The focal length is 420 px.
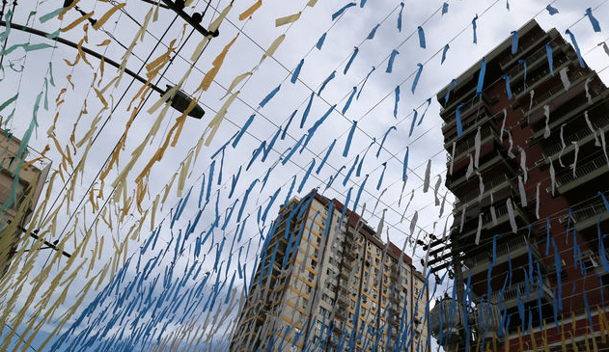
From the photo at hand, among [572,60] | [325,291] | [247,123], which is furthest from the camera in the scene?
[325,291]

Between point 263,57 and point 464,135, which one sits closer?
point 263,57

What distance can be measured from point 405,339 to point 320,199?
44.3m

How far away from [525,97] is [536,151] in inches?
170

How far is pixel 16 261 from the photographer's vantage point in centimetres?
663

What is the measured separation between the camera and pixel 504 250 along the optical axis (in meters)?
18.5

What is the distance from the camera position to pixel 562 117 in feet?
64.7

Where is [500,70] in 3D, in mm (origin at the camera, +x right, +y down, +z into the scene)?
(12557, -6771, 27010)

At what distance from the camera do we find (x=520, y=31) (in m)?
25.9

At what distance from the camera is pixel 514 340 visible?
1391 cm

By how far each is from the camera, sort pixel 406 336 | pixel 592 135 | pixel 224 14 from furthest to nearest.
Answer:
pixel 592 135 → pixel 406 336 → pixel 224 14

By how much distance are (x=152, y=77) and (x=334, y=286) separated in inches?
1807

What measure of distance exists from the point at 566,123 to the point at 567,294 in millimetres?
7687

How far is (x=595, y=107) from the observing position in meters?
18.4

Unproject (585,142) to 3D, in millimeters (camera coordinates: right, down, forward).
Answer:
(11494, -1394, 17417)

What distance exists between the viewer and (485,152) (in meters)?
22.4

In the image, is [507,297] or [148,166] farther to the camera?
[507,297]

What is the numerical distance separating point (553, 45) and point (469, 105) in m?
5.22

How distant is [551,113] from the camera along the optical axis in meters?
20.6

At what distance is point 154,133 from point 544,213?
18.7 m

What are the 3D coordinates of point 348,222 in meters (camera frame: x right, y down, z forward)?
(5.78, 6.08, 55.12)

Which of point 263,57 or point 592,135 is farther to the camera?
point 592,135

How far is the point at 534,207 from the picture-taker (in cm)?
1927
